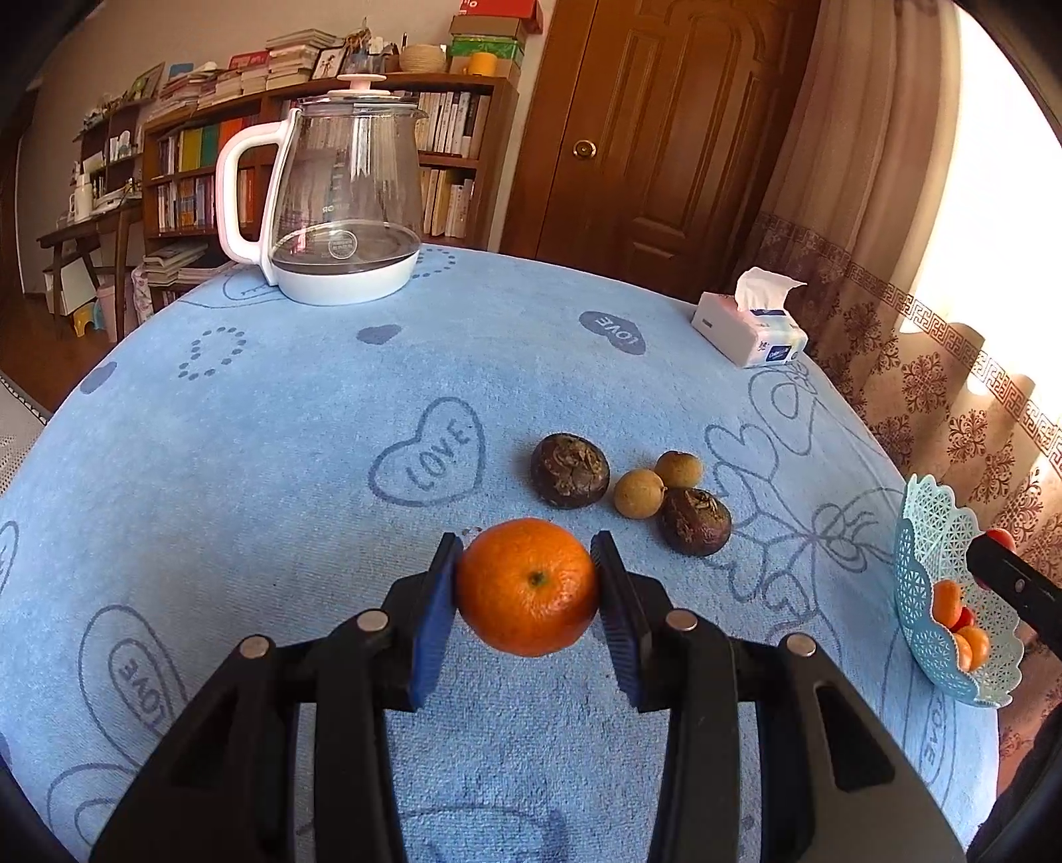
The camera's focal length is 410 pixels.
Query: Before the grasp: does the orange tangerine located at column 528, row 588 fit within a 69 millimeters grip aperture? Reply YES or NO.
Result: YES
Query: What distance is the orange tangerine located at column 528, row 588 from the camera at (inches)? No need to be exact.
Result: 4 inches
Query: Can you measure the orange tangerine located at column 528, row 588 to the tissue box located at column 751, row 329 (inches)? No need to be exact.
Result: 15 inches
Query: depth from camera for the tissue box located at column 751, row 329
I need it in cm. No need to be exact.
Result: 37 centimeters
